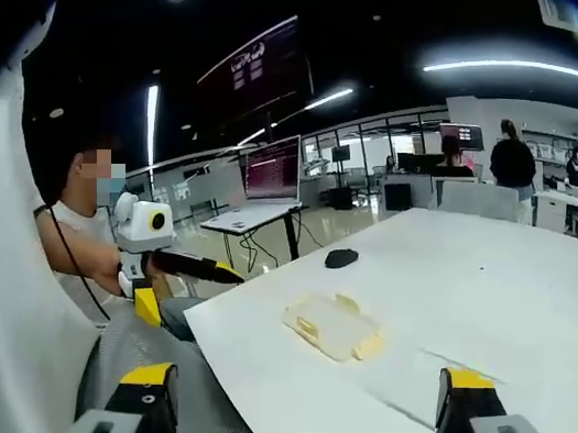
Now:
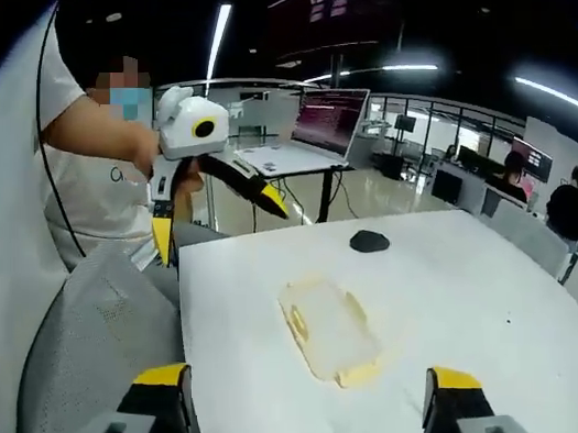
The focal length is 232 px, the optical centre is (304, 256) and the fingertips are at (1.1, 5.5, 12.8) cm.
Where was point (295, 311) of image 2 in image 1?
[301, 320]
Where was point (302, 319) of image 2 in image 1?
[309, 323]
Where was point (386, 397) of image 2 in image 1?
[399, 353]
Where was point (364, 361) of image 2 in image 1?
[368, 335]
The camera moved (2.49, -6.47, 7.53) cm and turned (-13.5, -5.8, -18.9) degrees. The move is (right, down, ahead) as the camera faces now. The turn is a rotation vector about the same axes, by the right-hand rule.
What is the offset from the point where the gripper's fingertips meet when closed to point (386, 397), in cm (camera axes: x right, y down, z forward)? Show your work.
Match in image 1: (399, 353)
Lens distortion: too large to triangulate
Estimated depth ~ 24.6 cm
Right of the camera ~ 10.6 cm
Down from the camera ~ 18.2 cm
From the fingertips = (right, down, depth) - fingertips = (10.6, 18.2, 24.6) - (1.1, 5.5, 12.8) = (9.5, 12.7, 11.8) cm
Is that point where the fingertips would close? no
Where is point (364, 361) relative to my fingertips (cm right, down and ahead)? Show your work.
Match in image 1: (368, 335)
Lens distortion: large, but it has little effect on this depth
Corrected for the turn = (368, 335) rotated by (13.5, 5.8, 18.9) degrees = (369, 299)
Disparity in y = 299 - 361 = -62 px
Pixels from centre = 299 - 256 = 43 px
Depth = (focal length * move down - pixels from centre * move ahead) / disparity = (232 * (-6.47) - 43 * 7.53) / (-62) = (-1501.04 - 323.79) / (-62) = -1824.83 / (-62) = 29.4 cm
Right of the camera ~ 8.5 cm
Down from the camera ~ 14.7 cm
From the fingertips = (right, down, depth) - fingertips = (8.5, 14.7, 29.4) - (1.1, 5.5, 12.8) = (7.4, 9.2, 16.6) cm
Is that point where the fingertips would close? no
